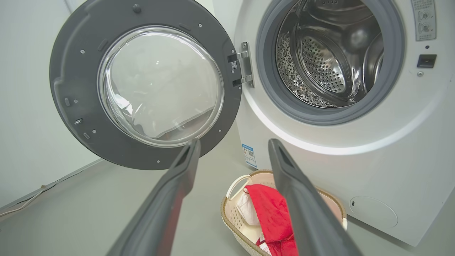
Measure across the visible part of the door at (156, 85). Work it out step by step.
Real span ≈ 46.6 cm
Edge pixels: (50, 85), (241, 85)
Span in pixels = 241 - 50 = 191 px
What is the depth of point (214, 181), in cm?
83.0
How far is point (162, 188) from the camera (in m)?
0.076
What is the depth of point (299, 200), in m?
0.072
